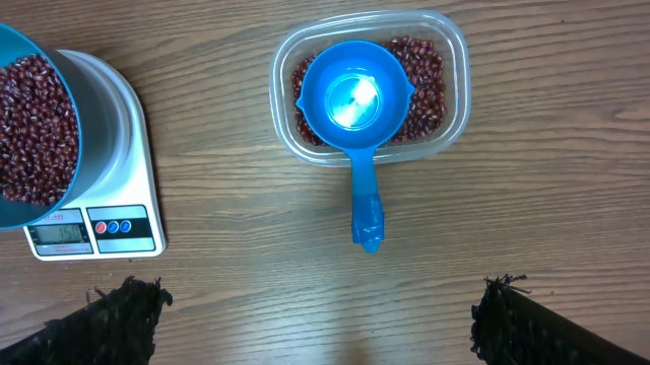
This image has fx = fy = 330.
[request] Should the TCP slide left or right to align with the bowl near [376, 25]?
[reply] right
[request] Advance the TCP 40 cm along its approach direction: would it remain short of the blue scoop near [358, 89]? Write 1 for yes and 0 for no.
[reply] 0
[request] To aim at the blue scoop near [358, 89], where should the TCP go, across and up or down in cm? Number only. Use signs: + is left and up.
[reply] (-3.1, +2.3)
[request] What's the distance to the bowl near [376, 25] from the camera position in cm? Number only.
[reply] 26.2
